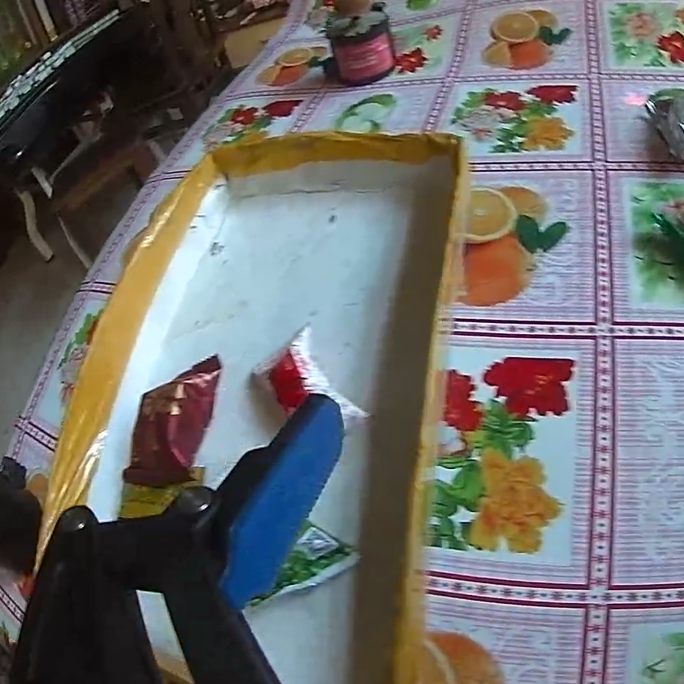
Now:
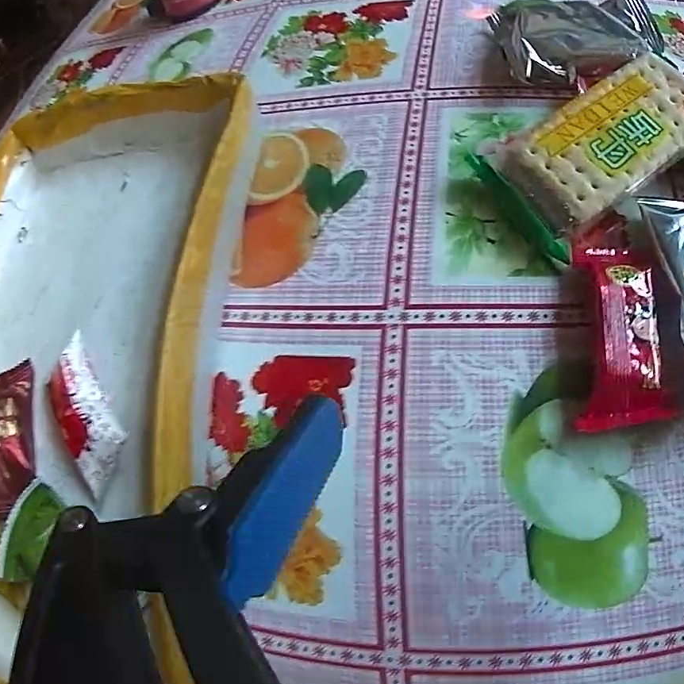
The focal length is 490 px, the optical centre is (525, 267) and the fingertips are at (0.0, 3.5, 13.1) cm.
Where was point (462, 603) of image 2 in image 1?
[657, 545]
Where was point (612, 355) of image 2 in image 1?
out of view
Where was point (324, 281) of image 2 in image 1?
[543, 303]
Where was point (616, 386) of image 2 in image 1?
out of view
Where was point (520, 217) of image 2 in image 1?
out of view
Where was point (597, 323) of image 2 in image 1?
out of view
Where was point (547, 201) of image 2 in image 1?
out of view
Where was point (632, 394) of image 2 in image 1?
out of view
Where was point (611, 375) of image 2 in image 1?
out of view
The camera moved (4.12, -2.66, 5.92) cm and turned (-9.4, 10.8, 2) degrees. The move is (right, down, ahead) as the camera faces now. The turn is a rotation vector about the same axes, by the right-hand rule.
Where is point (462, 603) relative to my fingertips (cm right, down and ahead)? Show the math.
Match in image 1: (657, 545)
Lens distortion: too large to triangulate
Estimated depth ≈ 12.4 cm
Right of the camera ≈ -2.0 cm
Down from the camera ≈ 10.3 cm
Offset = (right, down, depth) − fingertips = (-2.0, 10.3, 12.4) − (0.0, 3.5, 13.1) = (-2.0, 6.8, -0.7) cm
Would the fingertips close on that exact spot? no
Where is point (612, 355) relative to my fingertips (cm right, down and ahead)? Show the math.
Match in image 1: out of view, so can't triangulate
Estimated depth ≈ 15.6 cm
Right of the camera = (x − centre x) × depth ÷ focal length = (612 − 525) × 15.6 ÷ 490 = 2.8 cm
Down from the camera = (y − centre y) × depth ÷ focal length = (355 − 267) × 15.6 ÷ 490 = 2.8 cm
Offset = (right, down, depth) − fingertips = (2.8, 2.8, 15.6) − (0.0, 3.5, 13.1) = (2.8, -0.7, 2.5) cm
Would the fingertips close on that exact spot? no
